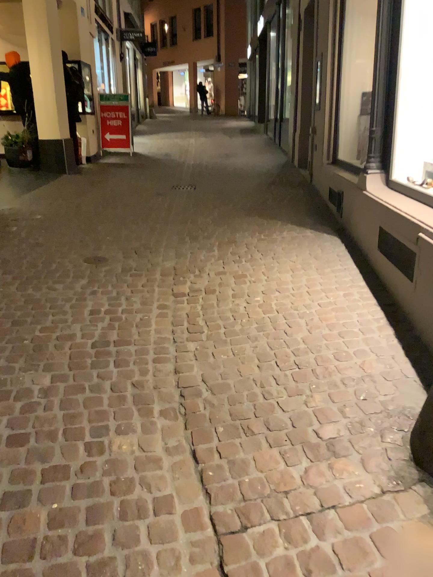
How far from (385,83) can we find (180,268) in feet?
6.82

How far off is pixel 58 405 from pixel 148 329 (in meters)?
0.80

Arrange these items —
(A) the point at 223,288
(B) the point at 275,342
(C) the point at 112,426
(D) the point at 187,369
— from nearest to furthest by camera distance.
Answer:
1. (C) the point at 112,426
2. (D) the point at 187,369
3. (B) the point at 275,342
4. (A) the point at 223,288

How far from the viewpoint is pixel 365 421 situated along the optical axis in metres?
1.96

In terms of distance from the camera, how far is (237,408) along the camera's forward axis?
2.10 m

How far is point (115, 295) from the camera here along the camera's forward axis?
3227mm

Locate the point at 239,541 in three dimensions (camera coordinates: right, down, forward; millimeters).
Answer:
(74, 812, 1497)

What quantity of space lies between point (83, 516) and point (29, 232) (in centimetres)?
351

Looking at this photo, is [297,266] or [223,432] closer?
[223,432]

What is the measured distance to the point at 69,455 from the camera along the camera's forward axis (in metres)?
1.82

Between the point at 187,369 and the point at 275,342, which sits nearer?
the point at 187,369

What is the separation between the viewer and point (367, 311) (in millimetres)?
2885

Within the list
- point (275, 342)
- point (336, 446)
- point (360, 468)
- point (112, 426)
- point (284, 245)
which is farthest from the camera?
point (284, 245)

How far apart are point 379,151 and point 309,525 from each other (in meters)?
2.96

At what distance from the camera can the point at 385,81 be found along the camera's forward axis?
357 centimetres

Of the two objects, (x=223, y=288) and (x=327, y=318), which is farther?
(x=223, y=288)

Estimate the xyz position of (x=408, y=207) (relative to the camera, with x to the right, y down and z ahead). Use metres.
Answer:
(1.17, -0.46, 2.91)

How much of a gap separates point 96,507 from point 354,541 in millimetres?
835

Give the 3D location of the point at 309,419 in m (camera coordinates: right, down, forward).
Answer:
(0.39, 0.58, 2.00)

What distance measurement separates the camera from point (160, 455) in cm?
185

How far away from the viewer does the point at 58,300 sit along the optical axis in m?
3.13

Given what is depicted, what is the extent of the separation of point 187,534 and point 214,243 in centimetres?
299

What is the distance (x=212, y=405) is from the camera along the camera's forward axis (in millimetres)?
2127
